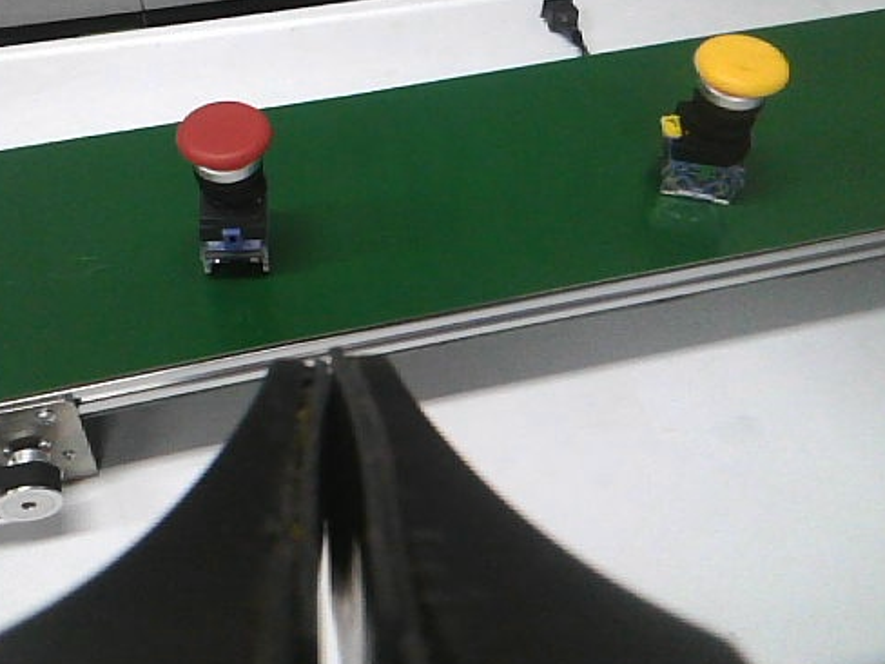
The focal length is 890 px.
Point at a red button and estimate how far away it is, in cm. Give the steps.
Position in the image: (225, 135)
Edge pixels: (176, 137), (271, 137)
Span in pixels = 271 − 176 = 95 px
True span ≈ 3.6 cm
Distance from the camera = focal length × true span / span in pixels = 890 × 3.6 / 95 = 33.7 cm
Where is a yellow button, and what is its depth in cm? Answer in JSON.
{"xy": [740, 66], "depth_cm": 37.8}
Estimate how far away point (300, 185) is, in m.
0.435
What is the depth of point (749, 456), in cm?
41.2
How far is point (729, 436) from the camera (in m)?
0.418
